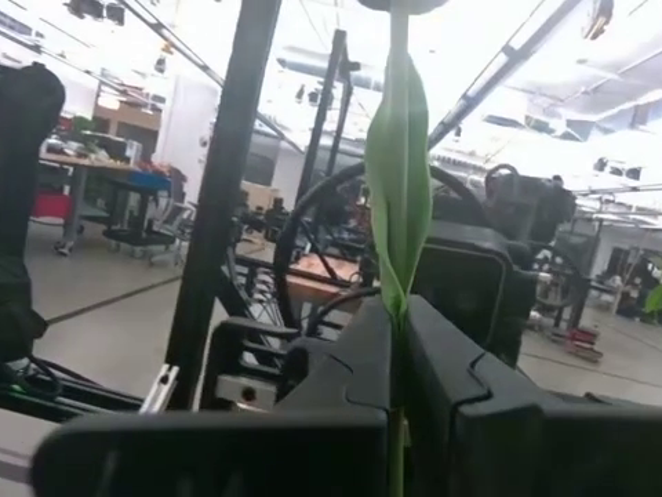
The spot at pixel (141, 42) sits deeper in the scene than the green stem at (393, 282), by 4.50m.
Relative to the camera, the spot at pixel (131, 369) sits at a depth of 2.47m.
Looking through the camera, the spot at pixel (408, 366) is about 0.09m away.
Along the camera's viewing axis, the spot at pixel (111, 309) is 3.28m out.
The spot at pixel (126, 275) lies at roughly 4.08m from the camera.
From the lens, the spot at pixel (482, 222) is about 0.25m away.
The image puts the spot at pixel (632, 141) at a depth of 4.26m.
